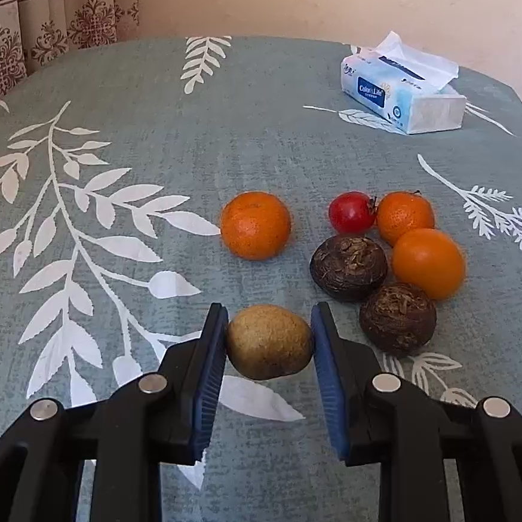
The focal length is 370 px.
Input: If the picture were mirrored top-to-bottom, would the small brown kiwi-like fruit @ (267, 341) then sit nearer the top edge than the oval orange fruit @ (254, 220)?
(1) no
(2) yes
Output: (2)
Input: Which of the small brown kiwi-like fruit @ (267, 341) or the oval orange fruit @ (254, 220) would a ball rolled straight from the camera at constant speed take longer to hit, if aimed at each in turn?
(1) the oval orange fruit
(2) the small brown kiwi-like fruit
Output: (1)
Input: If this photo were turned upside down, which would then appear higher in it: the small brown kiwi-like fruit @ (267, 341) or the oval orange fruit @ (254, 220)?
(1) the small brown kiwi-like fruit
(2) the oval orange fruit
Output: (1)
